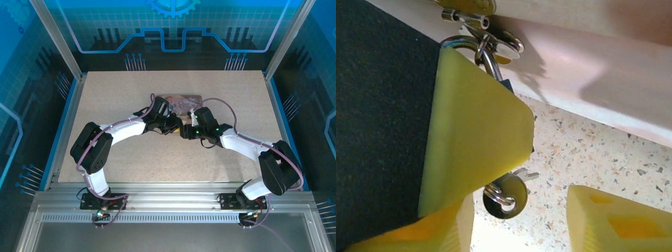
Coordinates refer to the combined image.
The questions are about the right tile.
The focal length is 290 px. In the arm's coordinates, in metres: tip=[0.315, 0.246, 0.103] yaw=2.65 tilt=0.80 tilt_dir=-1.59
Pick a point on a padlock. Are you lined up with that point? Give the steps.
Padlock: at (486, 61)
Where the gripper would land if it went straight down: (583, 181)
Error right in the picture ≈ -0.011 m
Error up in the picture ≈ 0.048 m
Picture right, in the arm's axes = (cos(yaw), sin(yaw)) = (cos(2.65), sin(2.65)) = (-0.882, 0.472)
Picture up, in the arm's axes = (-sin(yaw), cos(yaw)) = (-0.472, -0.882)
Move = error right × picture right + error up × picture up = -0.011 × (-0.882, 0.472) + 0.048 × (-0.472, -0.882) = (-0.013, -0.048) m
New position = tip + move = (0.315, 0.246) + (-0.013, -0.048) = (0.302, 0.198) m
Length of the move = √((-0.013)² + (-0.048)²) = 0.050 m
Lined up (within 0.02 m)? 0.050 ≥ 0.02, so no
